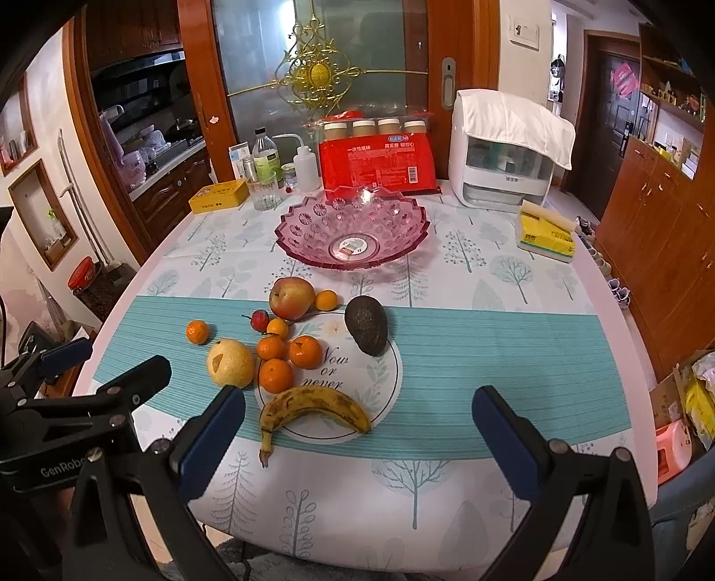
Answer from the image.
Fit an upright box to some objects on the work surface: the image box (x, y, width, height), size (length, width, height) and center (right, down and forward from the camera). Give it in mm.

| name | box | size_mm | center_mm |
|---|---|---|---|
| yellow pear | [206, 338, 49, 50] | [65, 55, 58] | [-168, 103, 331] |
| orange tangerine | [258, 358, 36, 36] | [42, 40, 35] | [-103, 114, 330] |
| orange tangerine | [289, 335, 34, 34] | [41, 38, 38] | [-67, 87, 351] |
| avocado | [345, 295, 43, 61] | [70, 50, 53] | [15, 51, 367] |
| red apple | [269, 277, 46, 43] | [68, 43, 65] | [-96, 20, 397] |

